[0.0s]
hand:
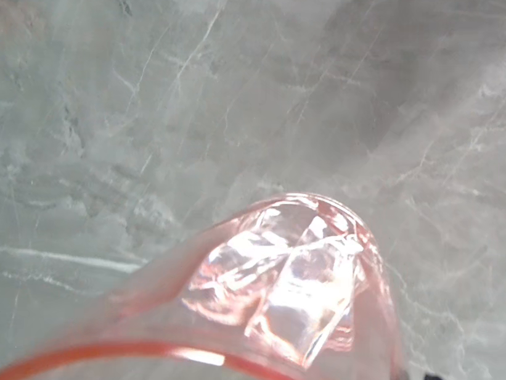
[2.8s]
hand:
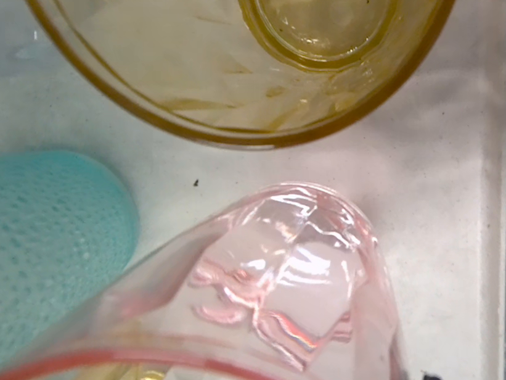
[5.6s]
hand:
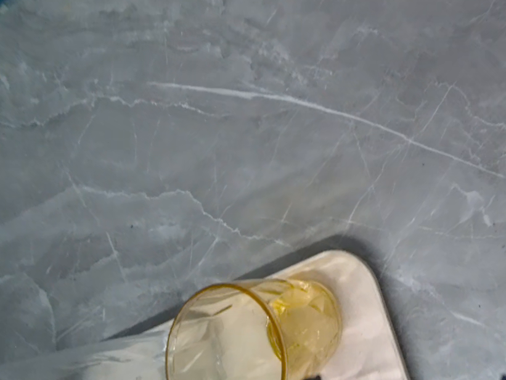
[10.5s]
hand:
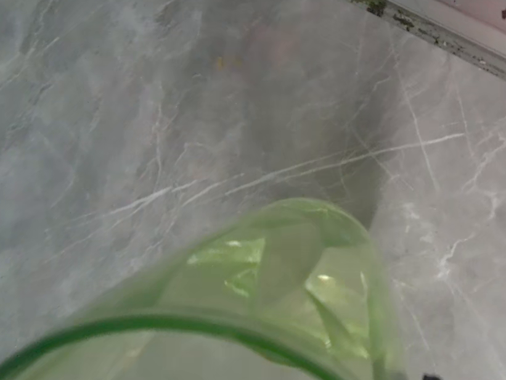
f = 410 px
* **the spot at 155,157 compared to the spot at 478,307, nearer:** The spot at 478,307.
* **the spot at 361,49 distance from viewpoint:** 18 cm.
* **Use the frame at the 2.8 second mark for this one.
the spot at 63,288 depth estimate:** 16 cm.
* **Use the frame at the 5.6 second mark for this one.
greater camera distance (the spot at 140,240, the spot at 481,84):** The spot at 140,240.
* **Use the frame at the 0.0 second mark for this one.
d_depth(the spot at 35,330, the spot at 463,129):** 17 cm.
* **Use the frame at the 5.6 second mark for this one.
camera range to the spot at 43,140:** 54 cm.
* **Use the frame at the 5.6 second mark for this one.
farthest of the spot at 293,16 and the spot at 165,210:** The spot at 165,210.
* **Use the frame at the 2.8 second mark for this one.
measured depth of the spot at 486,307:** 17 cm.
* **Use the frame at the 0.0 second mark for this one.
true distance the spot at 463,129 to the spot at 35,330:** 33 cm.
